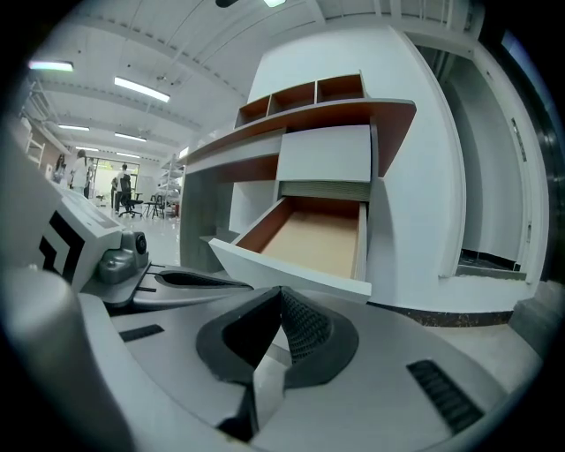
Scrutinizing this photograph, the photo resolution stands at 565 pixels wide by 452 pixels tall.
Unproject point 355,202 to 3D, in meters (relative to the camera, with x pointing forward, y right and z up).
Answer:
(0.281, 0.161, 0.047)

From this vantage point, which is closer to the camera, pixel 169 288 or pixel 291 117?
pixel 169 288

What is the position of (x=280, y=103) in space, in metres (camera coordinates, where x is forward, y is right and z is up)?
(0.727, -0.027, 0.810)

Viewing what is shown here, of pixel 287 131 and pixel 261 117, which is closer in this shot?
pixel 287 131

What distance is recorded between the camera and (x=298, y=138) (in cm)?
27.3

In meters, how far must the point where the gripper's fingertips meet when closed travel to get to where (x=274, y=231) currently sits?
0.19

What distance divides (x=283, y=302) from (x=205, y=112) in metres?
4.09

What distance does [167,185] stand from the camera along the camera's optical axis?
3.08 m

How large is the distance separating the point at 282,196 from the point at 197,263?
0.75 m

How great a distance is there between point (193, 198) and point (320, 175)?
719 mm

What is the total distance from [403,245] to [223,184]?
3.457ft

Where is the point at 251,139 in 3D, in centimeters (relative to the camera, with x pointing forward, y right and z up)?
(36.3, -10.1, 25.4)

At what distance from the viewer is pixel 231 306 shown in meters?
0.07

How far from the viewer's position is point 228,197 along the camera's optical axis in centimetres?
86.7

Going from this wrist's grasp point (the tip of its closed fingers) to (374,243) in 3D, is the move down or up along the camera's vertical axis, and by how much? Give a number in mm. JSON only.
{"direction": "down", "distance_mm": 39}

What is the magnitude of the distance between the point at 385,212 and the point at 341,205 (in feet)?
1.31

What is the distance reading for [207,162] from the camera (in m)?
0.48

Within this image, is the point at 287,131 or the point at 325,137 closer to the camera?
the point at 325,137

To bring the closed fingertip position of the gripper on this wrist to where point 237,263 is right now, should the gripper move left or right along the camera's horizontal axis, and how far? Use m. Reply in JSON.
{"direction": "left", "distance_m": 0.053}

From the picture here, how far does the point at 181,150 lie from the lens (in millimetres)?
3411

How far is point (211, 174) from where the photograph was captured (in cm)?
72.9

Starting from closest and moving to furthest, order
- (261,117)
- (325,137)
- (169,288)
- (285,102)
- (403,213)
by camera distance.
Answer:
(169,288) → (325,137) → (403,213) → (285,102) → (261,117)

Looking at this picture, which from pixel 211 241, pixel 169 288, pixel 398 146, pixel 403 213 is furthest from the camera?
pixel 403 213

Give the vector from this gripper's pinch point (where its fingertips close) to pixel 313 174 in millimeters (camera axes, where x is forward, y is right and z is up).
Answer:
(153, 67, 153)

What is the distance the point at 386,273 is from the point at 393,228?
21.1cm

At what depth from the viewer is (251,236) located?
0.24m

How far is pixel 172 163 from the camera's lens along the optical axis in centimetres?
313.4
